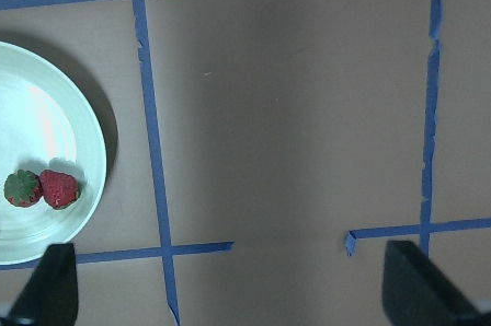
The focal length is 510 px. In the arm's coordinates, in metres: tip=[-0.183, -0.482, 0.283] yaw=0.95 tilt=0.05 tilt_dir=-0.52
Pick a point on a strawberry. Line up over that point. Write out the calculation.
Strawberry: at (59, 187)
Going straight down, the gripper lands at: (210, 91)
Offset right in the image ~ -0.126 m
Offset up in the image ~ -0.074 m
Image right, in the arm's axes = (cos(yaw), sin(yaw)) = (cos(0.95), sin(0.95)) = (0.582, 0.813)
Image up, in the arm's axes = (-sin(yaw), cos(yaw)) = (-0.813, 0.582)
Move = offset right * image right + offset up * image up = -0.126 * (0.582, 0.813) + (-0.074) * (-0.813, 0.582) = (-0.013, -0.146) m
Target = tip + move = (-0.183, -0.482) + (-0.013, -0.146) = (-0.196, -0.628) m
Distance to move = sqrt((-0.013)**2 + (-0.146)**2) = 0.147 m
Lined up already (within 0.02 m)? 0.147 >= 0.02, so no
